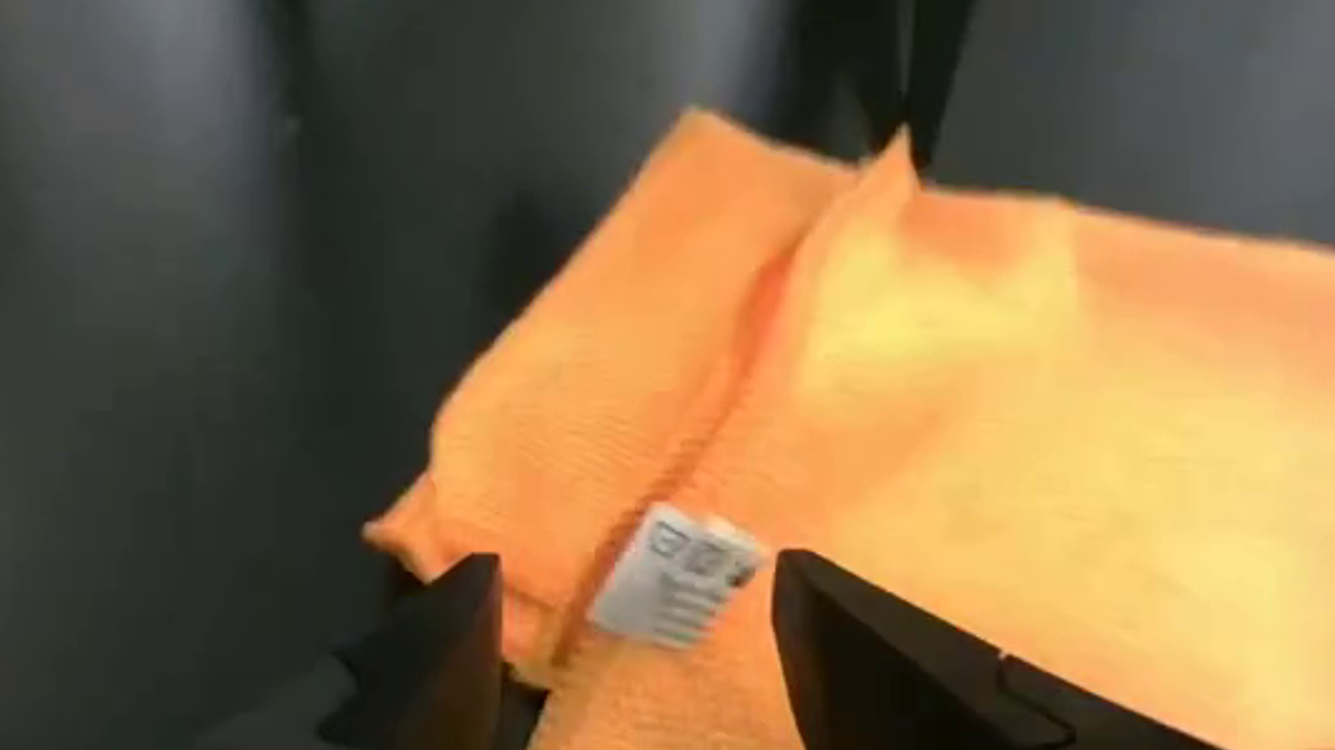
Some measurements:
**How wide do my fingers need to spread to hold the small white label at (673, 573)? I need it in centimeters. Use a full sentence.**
The estimated width of the small white label at (673, 573) is 1.9 cm.

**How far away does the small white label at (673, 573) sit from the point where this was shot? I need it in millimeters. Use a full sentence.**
The range from the camera to the small white label at (673, 573) is 126 mm.

